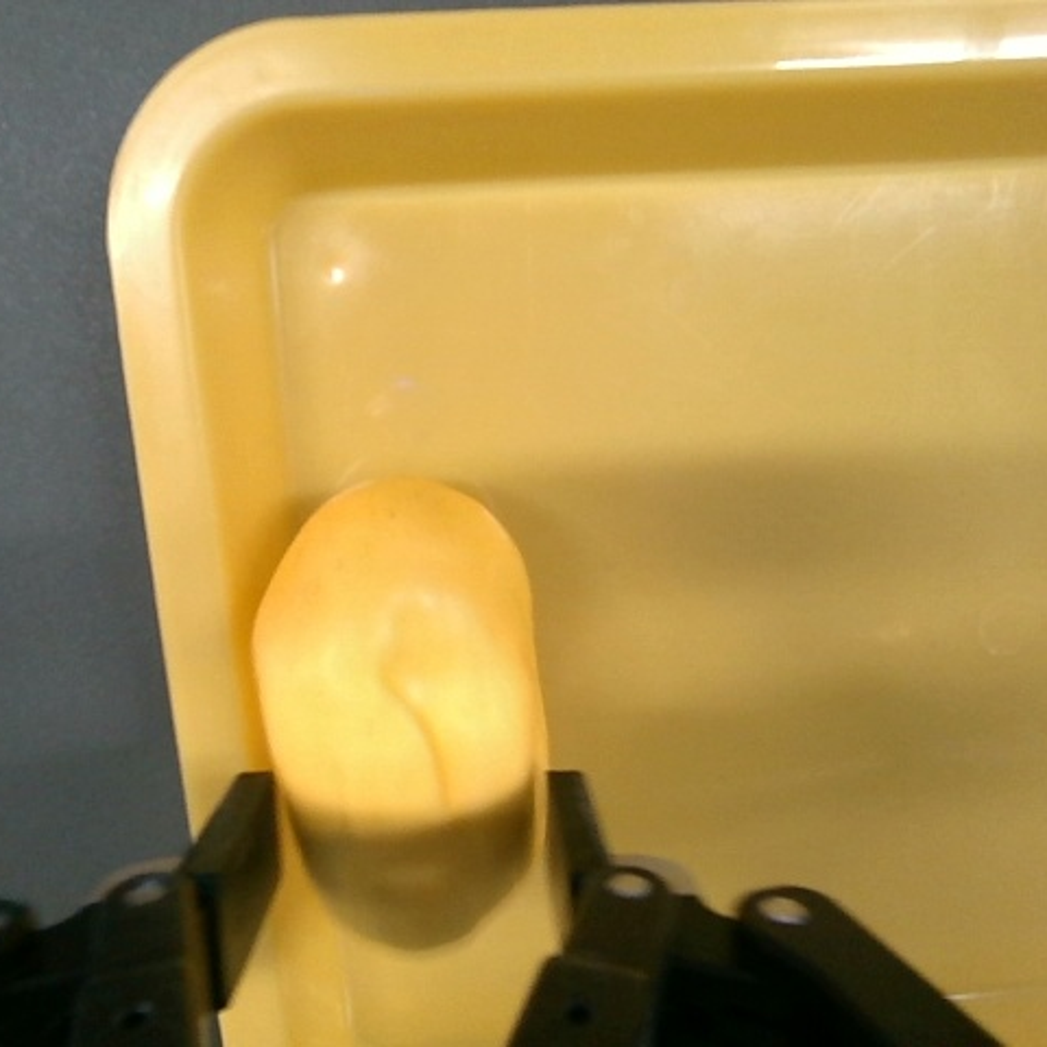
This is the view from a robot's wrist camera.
1. what depth is the yellow-orange potato at (398, 666) at
14.7 centimeters
2. What would a ruler say the yellow-orange potato at (398, 666) is, lengthwise?
8.8 centimeters
3. Give your best guess for how wide the yellow-orange potato at (398, 666) is.
5.3 centimeters
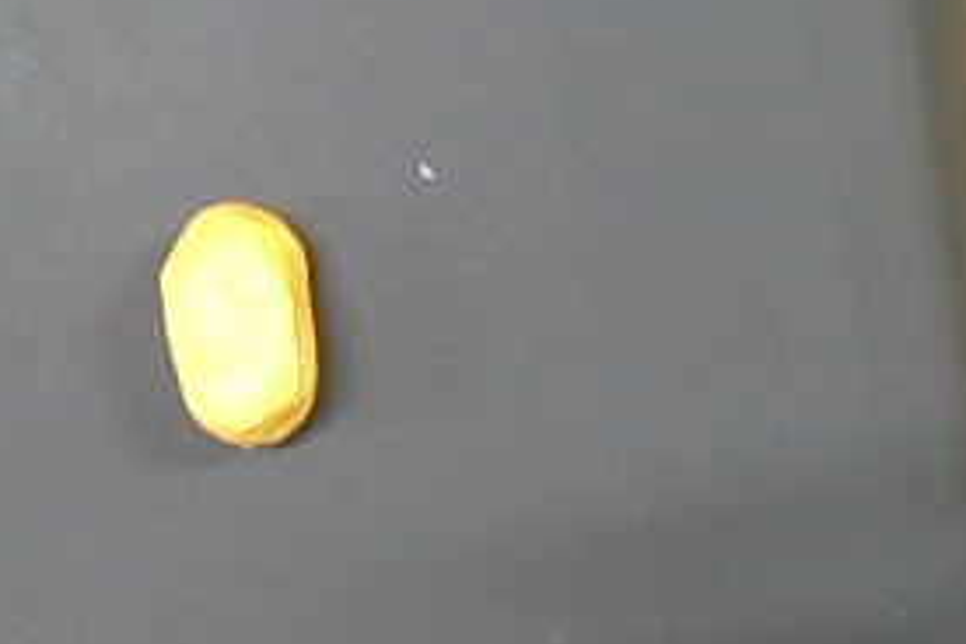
4. what depth is the potato at (239, 323) at
50.4 centimeters
5. What would a ruler say the potato at (239, 323) is, lengthwise?
9.1 centimeters
6. Give your best guess for how wide the potato at (239, 323) is.
5.7 centimeters
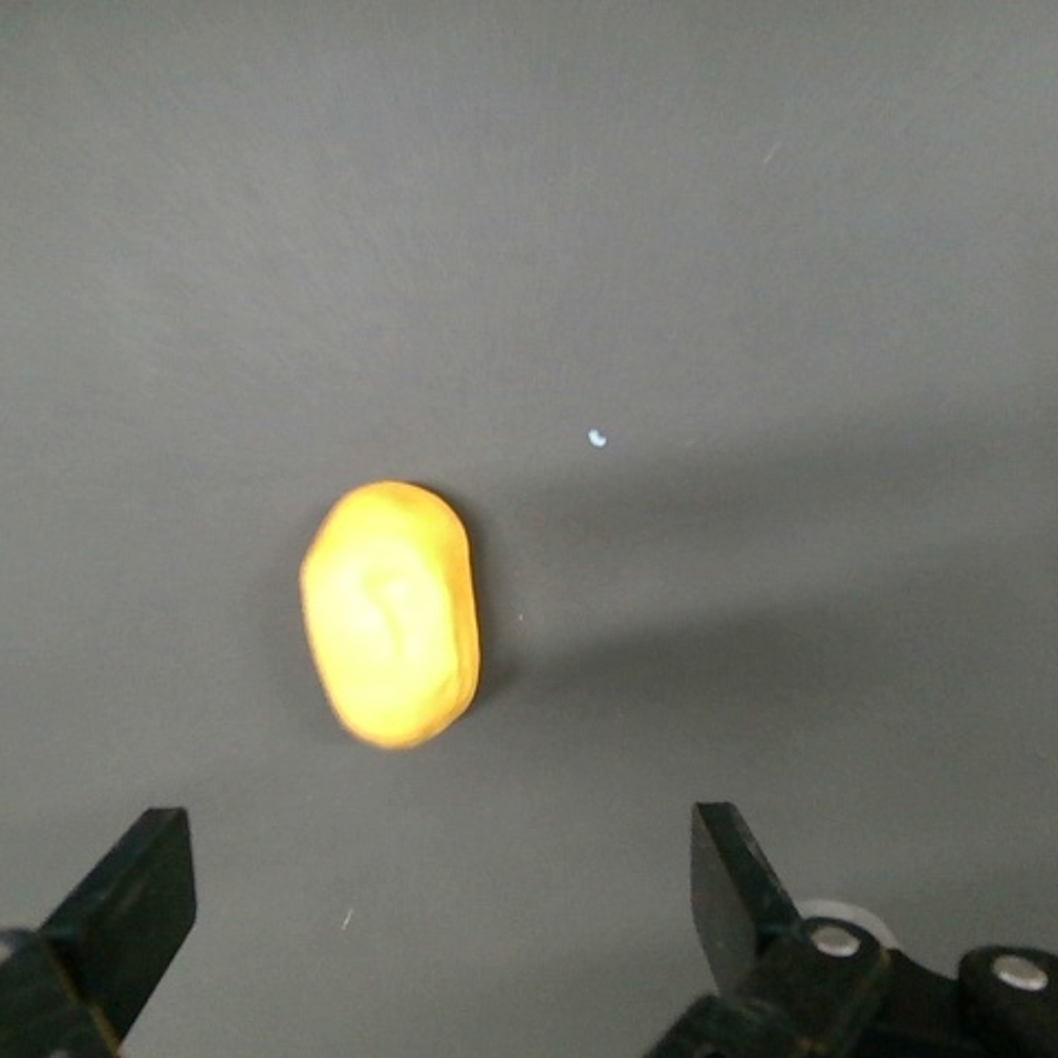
7. what depth is the potato at (393, 616) at
27.5 centimeters
